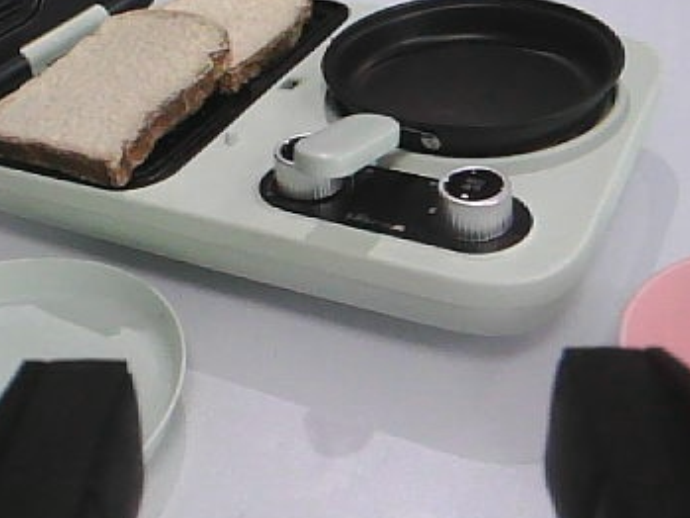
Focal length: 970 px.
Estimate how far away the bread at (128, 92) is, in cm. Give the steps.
Actual size ~ 13.3 cm
Edge pixels: (31, 164), (218, 26)
Size in the image = sqrt((218 - 31)**2 + (164 - 26)**2) = 232 px
Depth = focal length * actual size / size in the image = 970 * 13.3 / 232 = 55.6 cm
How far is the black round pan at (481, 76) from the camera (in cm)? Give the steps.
Actual size ~ 15.6 cm
Edge pixels: (325, 75), (619, 75)
Size in the image = 619 - 325 = 294 px
Depth = focal length * actual size / size in the image = 970 * 15.6 / 294 = 51.5 cm
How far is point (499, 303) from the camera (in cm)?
40.5
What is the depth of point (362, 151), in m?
0.42
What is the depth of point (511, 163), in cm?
47.2
